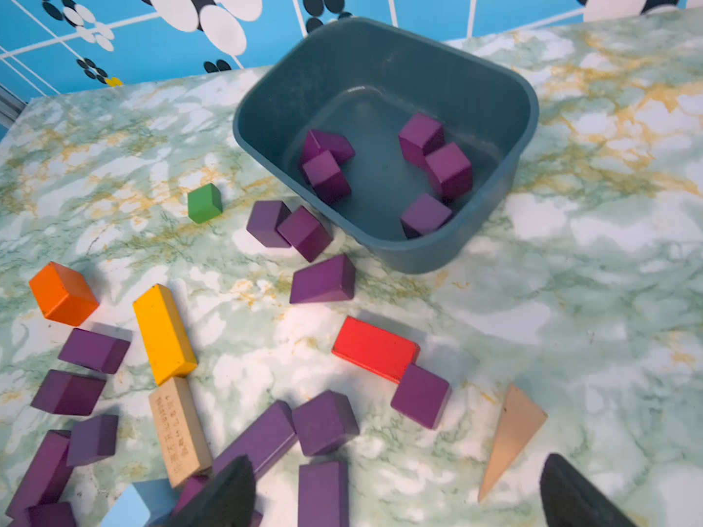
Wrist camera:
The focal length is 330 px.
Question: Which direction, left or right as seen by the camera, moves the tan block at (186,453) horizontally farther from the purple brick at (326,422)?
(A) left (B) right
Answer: A

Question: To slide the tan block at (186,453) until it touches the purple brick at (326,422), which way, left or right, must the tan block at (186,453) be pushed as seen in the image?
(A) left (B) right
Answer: B

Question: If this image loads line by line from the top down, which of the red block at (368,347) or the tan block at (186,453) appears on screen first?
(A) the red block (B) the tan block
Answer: A

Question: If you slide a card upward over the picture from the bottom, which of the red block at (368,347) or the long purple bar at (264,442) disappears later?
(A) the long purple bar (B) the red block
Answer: B

